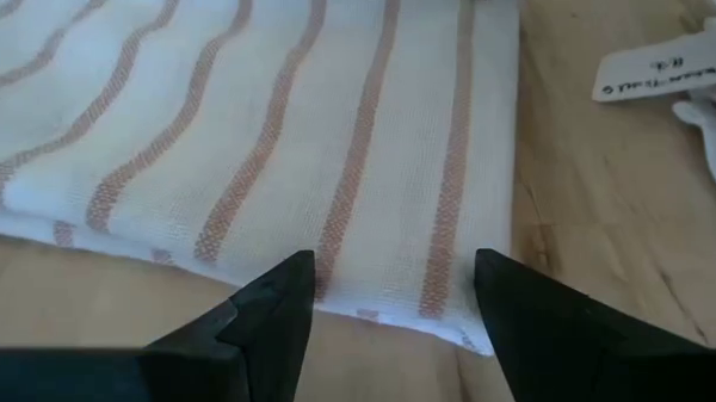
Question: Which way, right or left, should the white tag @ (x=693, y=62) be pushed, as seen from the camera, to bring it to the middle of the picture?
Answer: Left

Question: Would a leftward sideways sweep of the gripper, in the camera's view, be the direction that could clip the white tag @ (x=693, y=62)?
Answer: No

